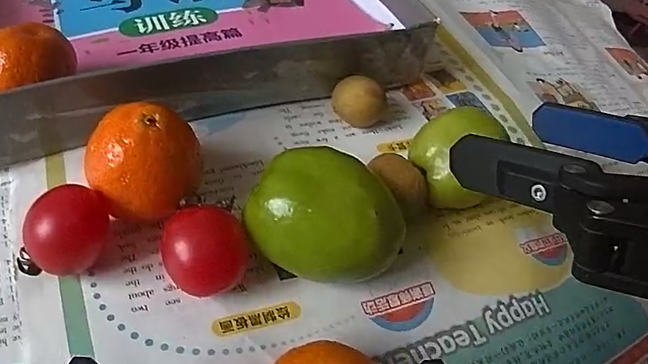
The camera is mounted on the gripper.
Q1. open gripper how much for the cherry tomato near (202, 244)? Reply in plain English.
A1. The width of the cherry tomato near (202, 244) is 2.7 cm.

